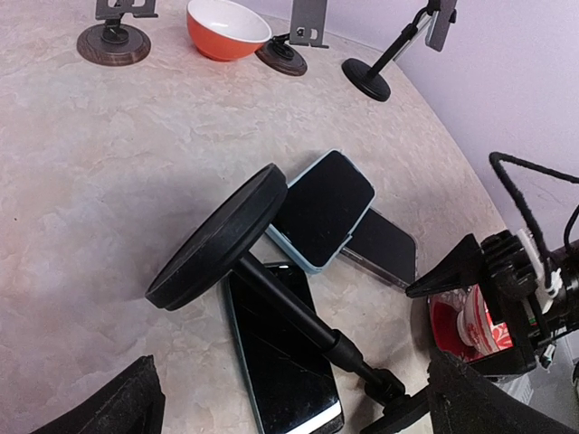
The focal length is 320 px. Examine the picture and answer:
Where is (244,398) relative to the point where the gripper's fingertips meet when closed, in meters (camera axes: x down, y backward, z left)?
(0.077, -0.105, 0.034)

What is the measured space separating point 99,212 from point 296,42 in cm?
34.6

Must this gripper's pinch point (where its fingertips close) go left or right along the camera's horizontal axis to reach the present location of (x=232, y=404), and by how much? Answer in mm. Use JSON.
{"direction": "left", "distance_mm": 42}

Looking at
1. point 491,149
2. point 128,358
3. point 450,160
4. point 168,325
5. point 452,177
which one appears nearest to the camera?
point 128,358

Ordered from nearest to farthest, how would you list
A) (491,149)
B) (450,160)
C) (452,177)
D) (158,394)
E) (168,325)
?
(158,394), (168,325), (452,177), (450,160), (491,149)

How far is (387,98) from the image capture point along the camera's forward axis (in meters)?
0.577

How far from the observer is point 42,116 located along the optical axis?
0.219 metres

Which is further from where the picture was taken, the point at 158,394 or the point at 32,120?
the point at 32,120

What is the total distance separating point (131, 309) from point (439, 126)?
0.731 metres

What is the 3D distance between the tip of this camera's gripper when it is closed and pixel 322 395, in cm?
15.6

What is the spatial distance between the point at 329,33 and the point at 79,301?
0.713 metres

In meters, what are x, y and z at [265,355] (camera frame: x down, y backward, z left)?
(0.101, -0.218, 0.018)

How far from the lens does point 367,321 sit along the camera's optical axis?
0.949 ft

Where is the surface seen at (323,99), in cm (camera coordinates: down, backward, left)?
(-17.9, -45.9, -5.0)

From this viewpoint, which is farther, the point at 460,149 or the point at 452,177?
the point at 460,149

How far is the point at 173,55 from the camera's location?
0.345 metres

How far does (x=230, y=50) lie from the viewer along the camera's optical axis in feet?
1.137

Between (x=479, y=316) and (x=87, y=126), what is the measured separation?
17.00 inches

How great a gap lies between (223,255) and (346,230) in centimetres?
17.9

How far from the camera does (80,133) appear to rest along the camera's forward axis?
234 mm

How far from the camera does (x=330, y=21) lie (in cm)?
65.2

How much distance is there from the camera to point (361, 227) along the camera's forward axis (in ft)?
1.098

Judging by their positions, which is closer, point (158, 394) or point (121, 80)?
point (158, 394)

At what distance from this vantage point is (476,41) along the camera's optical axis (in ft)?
2.121

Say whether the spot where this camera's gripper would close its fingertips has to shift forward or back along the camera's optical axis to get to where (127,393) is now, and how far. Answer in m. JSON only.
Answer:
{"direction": "back", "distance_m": 0.022}

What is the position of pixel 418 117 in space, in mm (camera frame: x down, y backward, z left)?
(-218, -634, -277)

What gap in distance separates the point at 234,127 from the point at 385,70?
0.531 metres
